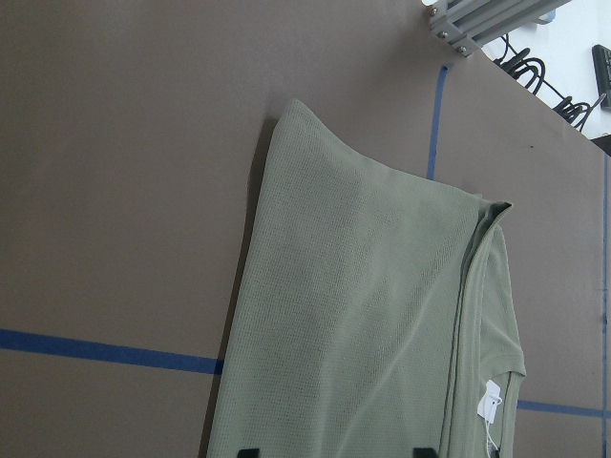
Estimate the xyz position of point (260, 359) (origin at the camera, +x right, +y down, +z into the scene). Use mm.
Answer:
(-33, 92, 318)

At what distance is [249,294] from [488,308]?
0.292 m

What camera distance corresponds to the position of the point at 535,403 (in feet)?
1.694

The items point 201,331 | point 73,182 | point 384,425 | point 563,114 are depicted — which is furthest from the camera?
point 563,114

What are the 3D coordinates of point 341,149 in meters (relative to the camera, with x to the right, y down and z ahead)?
(0.031, -0.072, 0.390)

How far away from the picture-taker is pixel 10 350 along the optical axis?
239mm

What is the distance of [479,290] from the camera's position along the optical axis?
477 mm

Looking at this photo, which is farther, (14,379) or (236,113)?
(236,113)

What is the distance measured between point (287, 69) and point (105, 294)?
226mm

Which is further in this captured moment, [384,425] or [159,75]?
[384,425]

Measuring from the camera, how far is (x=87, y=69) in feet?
0.913

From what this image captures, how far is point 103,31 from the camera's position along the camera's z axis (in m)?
0.287

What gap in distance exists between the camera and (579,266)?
2.027ft

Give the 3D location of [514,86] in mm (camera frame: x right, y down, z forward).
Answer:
(270, -189, 576)

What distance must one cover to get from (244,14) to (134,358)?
26.8 centimetres

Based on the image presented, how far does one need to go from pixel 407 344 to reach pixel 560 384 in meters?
0.286

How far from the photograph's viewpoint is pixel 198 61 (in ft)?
1.057

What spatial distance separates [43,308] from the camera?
0.250 metres

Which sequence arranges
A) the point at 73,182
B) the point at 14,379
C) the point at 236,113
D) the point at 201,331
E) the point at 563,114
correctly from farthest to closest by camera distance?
the point at 563,114 > the point at 236,113 > the point at 201,331 > the point at 73,182 > the point at 14,379

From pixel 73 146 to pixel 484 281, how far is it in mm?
413

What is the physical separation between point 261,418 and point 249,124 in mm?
217

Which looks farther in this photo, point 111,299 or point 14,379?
point 111,299

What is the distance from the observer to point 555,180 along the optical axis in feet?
1.995
